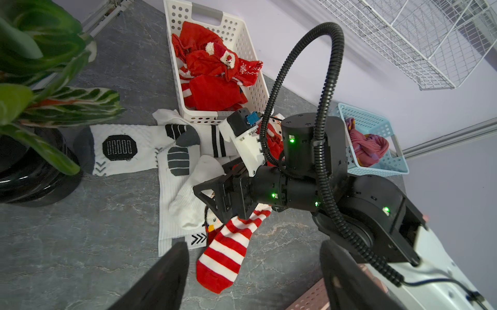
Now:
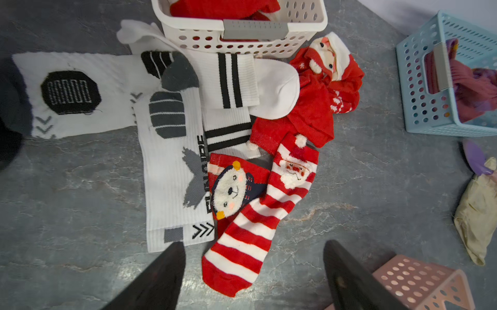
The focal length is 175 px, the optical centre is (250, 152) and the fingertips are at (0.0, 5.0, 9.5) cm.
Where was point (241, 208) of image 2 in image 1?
[225, 222]
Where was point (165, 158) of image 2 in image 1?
[175, 189]
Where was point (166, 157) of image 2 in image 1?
[175, 188]
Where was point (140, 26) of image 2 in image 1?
[172, 113]
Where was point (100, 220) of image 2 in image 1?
[126, 233]
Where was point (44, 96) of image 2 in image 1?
[103, 149]
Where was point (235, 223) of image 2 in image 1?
[221, 233]
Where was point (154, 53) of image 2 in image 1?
[174, 125]
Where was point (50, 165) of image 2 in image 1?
[97, 194]
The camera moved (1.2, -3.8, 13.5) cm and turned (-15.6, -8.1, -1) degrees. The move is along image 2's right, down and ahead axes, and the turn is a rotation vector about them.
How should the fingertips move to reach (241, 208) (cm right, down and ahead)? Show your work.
Match in image 1: (225, 222)
Lens distortion: small
Corrected for the turn = (225, 222) rotated by (15.6, 8.1, 1) degrees = (250, 170)
Disparity in y = 170 - 208 = -38 px
Pixels from centre = 170 - 152 = 18 px
Depth = (focal length * move down - pixels from centre * move ahead) / disparity = (175 * (-3.8) - 18 * 13.5) / (-38) = (-665 - 243) / (-38) = -908 / (-38) = 23.9 cm
Right of the camera ≈ -1.3 cm
Down from the camera ≈ 7.1 cm
From the fingertips = (right, down, depth) - fingertips = (-1.3, 7.1, 23.9) - (0.0, 5.0, 9.5) = (-1.3, 2.1, 14.4) cm
Between the fingers? no
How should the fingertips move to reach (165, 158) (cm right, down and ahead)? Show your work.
Match in image 1: (175, 189)
Lens distortion: small
Corrected for the turn = (175, 189) rotated by (15.6, 8.1, 1) degrees = (204, 139)
Disparity in x = 204 - 165 = 39 px
Pixels from centre = 204 - 250 = -46 px
Depth = (focal length * move right - pixels from centre * move ahead) / disparity = (175 * 1.2 - (-46) * 13.5) / 39 = (210 - (-621)) / 39 = 831 / 39 = 21.3 cm
Right of the camera = (x - centre x) * depth / focal length = (165 - 250) * 21.3 / 175 = -10.3 cm
Down from the camera = (y - centre y) * depth / focal length = (158 - 152) * 21.3 / 175 = 0.7 cm
From the fingertips = (right, down, depth) - fingertips = (-10.3, 0.7, 21.3) - (0.0, 5.0, 9.5) = (-10.3, -4.3, 11.8) cm
Between the fingers? no
